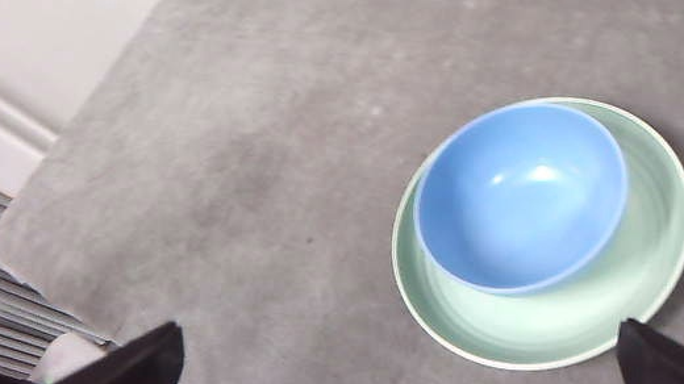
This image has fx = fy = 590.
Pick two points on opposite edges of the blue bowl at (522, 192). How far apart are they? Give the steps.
Physical size ≈ 13.4 cm
Edge pixels: (447, 271), (596, 122)
Size in the image = sqrt((596 - 447)^2 + (271 - 122)^2) = 211 px
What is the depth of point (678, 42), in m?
0.437
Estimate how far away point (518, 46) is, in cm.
50.4
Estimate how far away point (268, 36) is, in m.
0.678
